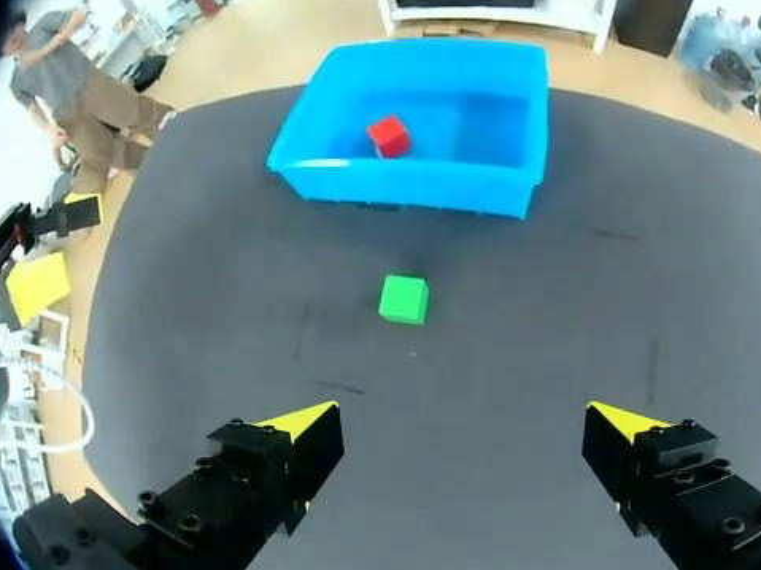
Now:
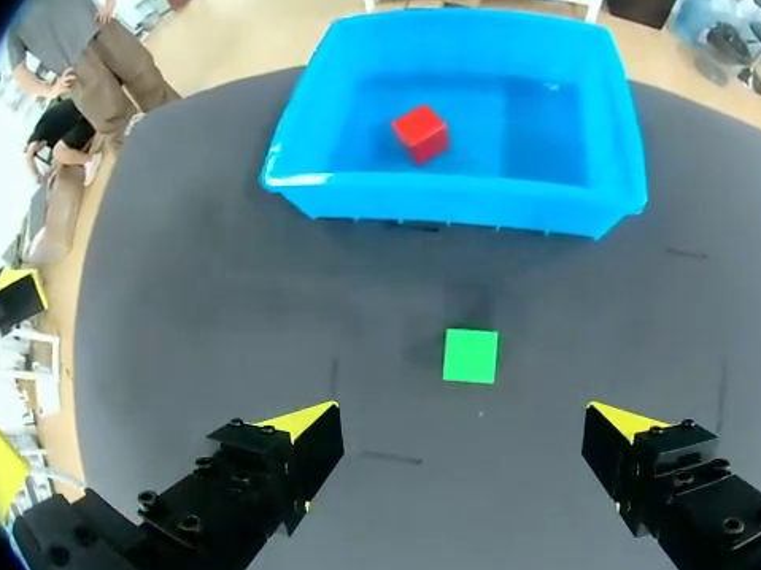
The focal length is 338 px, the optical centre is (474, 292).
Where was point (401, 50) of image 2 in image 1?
[383, 72]
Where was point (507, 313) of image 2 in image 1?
[442, 273]
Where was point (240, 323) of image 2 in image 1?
[240, 276]
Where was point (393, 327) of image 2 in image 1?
[353, 281]
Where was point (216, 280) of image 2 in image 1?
[226, 244]
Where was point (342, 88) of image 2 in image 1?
[336, 101]
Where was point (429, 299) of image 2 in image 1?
[383, 261]
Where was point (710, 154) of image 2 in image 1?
[652, 152]
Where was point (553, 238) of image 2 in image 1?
[485, 217]
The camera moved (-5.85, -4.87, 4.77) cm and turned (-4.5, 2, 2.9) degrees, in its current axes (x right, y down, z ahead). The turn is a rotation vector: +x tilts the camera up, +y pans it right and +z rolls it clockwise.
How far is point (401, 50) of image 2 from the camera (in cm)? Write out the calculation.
Match in image 1: (383, 72)
Lens distortion: too large to triangulate
Estimated depth ≈ 22.3 cm
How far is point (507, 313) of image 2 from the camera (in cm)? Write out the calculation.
Match in image 1: (442, 273)
Lens distortion: small
Without the rotation = (442, 273) rotated by (4.5, -2, -2.9) degrees = (428, 248)
Disparity in x = 428 - 507 = -79 px
Pixels from centre = 428 - 474 = -46 px
Depth = (focal length · move right - pixels from centre · move ahead) / disparity = (338 · (-5.85) - (-46) · 4.77) / (-79) = (-1977.3 - (-219.42)) / (-79) = -1757.88 / (-79) = 22.3 cm
